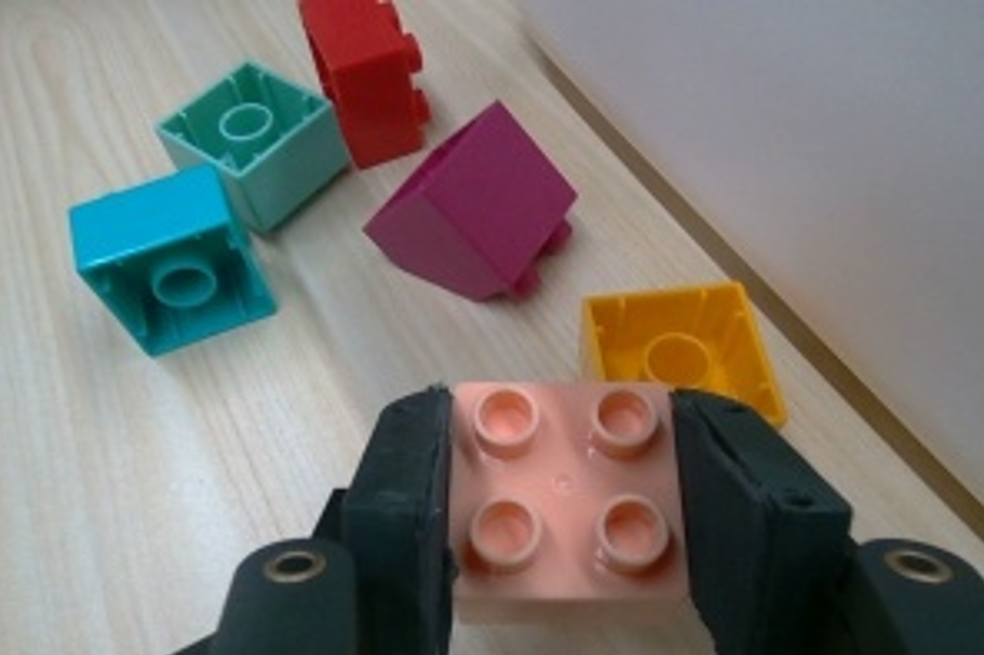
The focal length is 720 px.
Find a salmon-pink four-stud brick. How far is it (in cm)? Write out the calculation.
Location: (563, 477)
Opposite edges: (568, 387), (568, 616)
Size in pixels = 616 - 387 = 229 px
True size ≈ 3.2 cm
Depth = focal length * true size / size in pixels = 720 * 3.2 / 229 = 10.1 cm
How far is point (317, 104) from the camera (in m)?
0.177
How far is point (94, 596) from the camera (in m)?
0.139
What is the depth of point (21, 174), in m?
0.201
